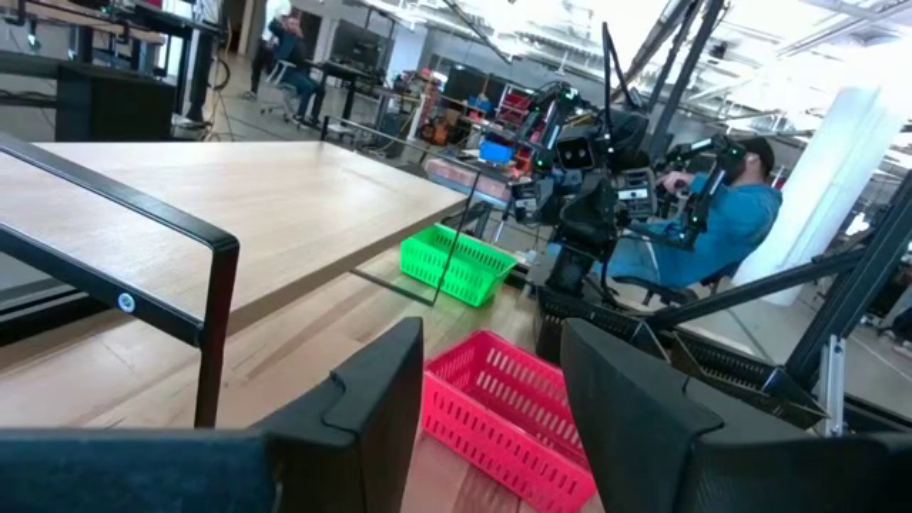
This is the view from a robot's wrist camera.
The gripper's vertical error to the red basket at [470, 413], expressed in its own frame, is 6.4 in down.
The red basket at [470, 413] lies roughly 9.5 in from the fingertips.
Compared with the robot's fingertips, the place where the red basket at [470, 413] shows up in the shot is lower.
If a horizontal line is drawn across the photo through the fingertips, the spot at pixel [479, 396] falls below it.
